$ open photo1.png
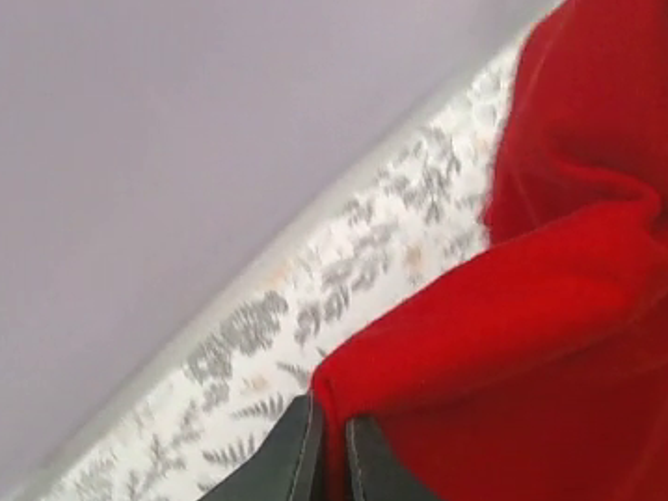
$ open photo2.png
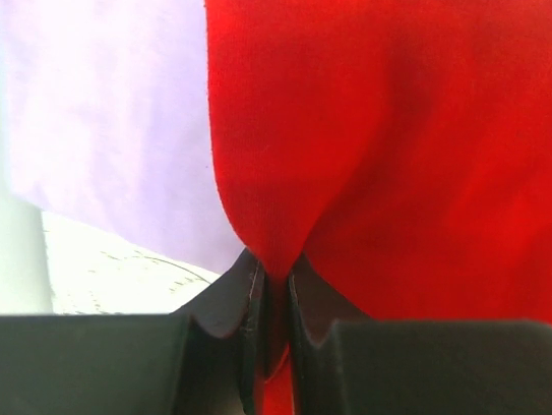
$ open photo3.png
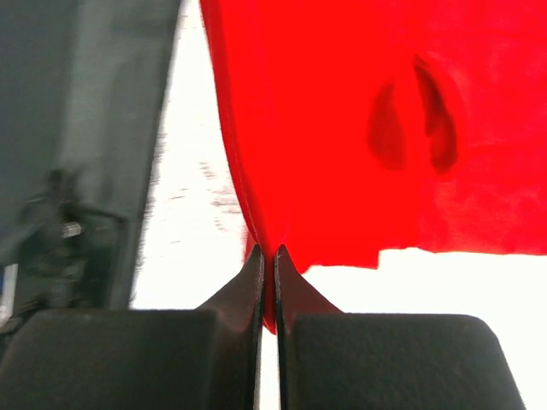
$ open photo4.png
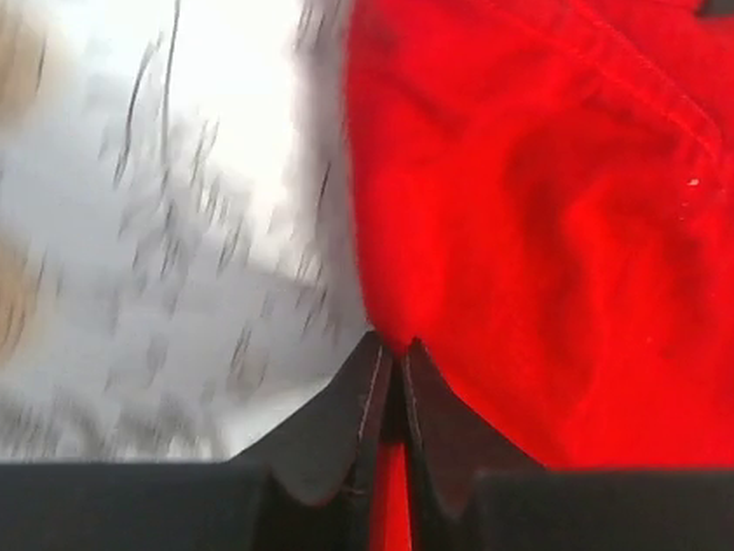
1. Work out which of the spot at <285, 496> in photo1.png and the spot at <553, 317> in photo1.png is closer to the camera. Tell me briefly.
It looks like the spot at <285, 496> in photo1.png is nearer.
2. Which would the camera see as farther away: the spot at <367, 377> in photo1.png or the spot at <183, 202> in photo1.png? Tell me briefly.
That would be the spot at <183, 202> in photo1.png.
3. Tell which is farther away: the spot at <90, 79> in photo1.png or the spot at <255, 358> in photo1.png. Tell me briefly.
The spot at <255, 358> in photo1.png is deeper.
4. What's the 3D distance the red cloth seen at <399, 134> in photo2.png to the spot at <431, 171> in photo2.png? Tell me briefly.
2.0 cm or so.
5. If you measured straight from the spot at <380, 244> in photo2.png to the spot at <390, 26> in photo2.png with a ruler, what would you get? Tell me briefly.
Approximately 8.3 cm.
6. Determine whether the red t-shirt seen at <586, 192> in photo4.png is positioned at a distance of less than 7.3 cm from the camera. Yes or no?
no
